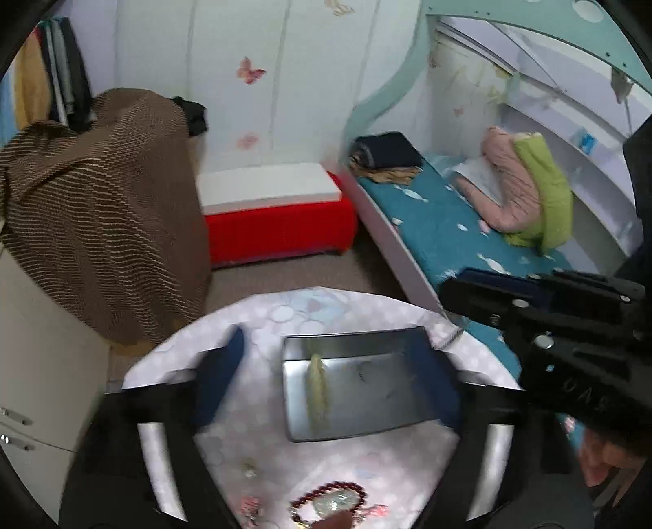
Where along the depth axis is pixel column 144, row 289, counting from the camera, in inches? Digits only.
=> 18.5
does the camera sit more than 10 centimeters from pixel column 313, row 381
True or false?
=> True
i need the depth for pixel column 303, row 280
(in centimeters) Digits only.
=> 120.8
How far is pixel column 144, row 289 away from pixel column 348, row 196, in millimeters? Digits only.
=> 1034
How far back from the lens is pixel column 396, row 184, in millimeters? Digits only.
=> 1132
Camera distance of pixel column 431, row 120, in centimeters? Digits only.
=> 121.6
